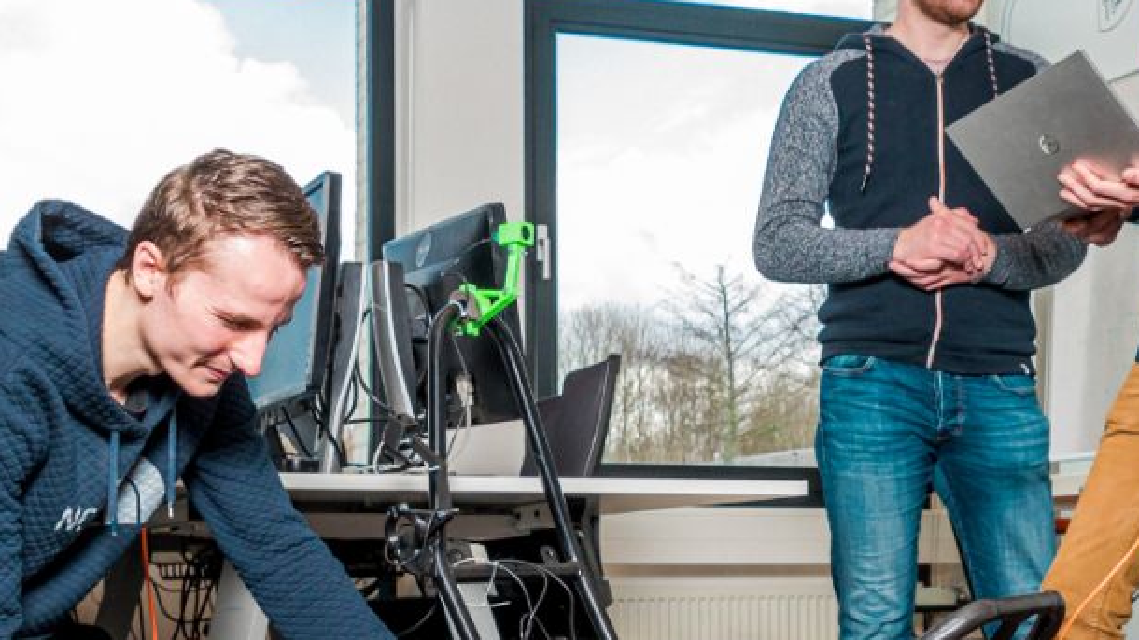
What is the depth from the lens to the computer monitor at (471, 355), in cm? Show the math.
Edges: (464, 211), (464, 425)
True span parallel to the image plane ≈ 34.4 cm
Span in pixels = 425 - 211 = 214 px
Focal length ≈ 2060 px
Distance = focal length · true span / span in pixels = 2060 · 34.4 / 214 = 331.1 cm
